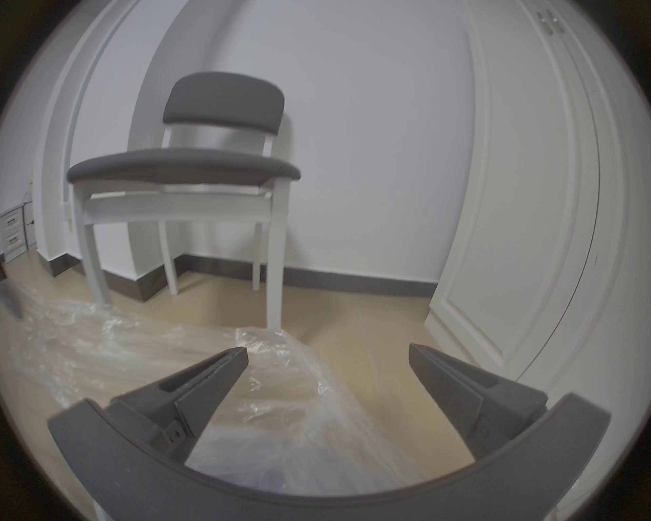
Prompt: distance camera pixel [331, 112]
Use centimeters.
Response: around 53.8 cm

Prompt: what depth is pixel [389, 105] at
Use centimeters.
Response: around 52.9 cm

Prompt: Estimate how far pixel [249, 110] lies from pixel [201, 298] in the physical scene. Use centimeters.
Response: around 66.1 cm

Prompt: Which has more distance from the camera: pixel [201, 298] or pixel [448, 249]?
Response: pixel [448, 249]

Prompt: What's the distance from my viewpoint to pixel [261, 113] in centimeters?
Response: around 44.0 cm

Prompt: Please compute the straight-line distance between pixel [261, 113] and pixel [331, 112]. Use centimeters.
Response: around 25.8 cm

